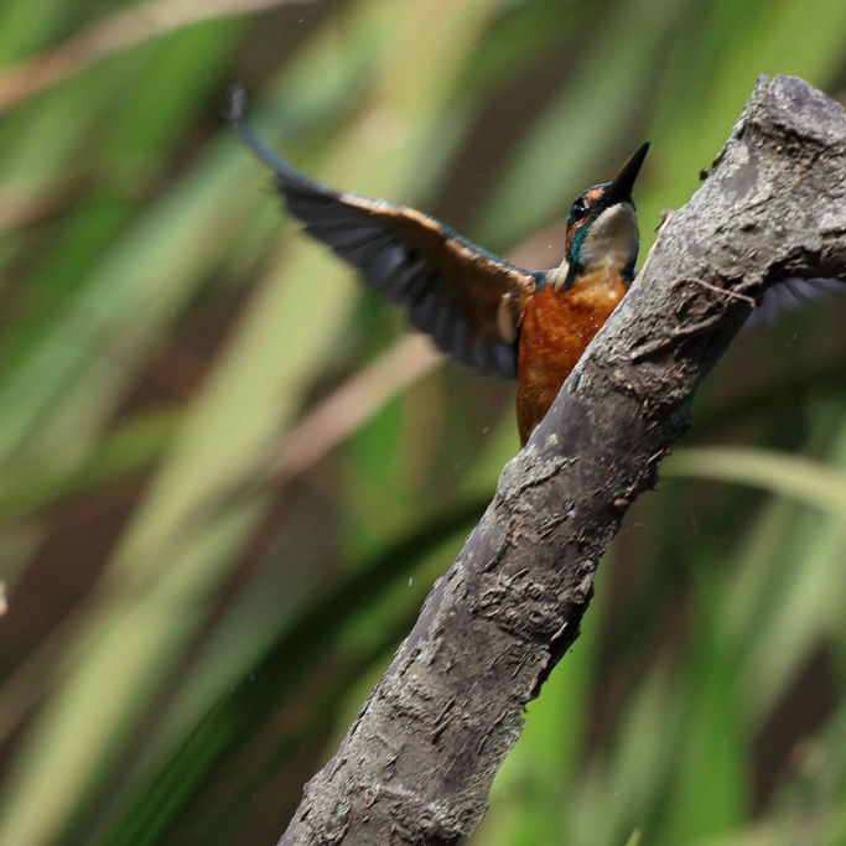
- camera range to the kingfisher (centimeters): 64
